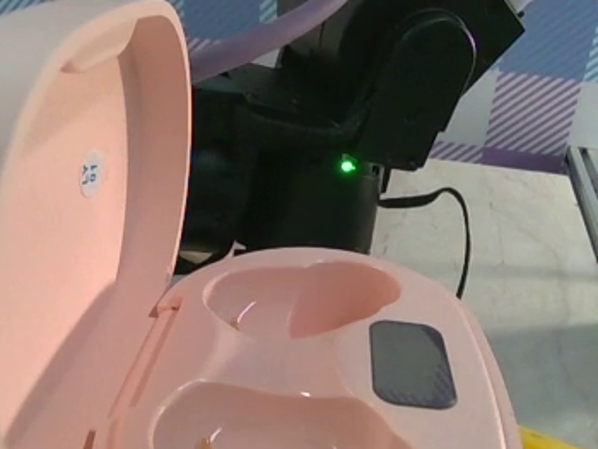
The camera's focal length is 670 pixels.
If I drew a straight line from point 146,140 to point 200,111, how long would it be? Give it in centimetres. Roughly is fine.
roughly 11 centimetres
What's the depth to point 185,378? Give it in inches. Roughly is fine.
roughly 3 inches
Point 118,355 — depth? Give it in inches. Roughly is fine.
roughly 4 inches
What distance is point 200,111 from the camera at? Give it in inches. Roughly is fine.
roughly 9 inches
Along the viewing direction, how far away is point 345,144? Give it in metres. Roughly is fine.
roughly 0.24 metres
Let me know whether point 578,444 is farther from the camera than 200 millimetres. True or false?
true
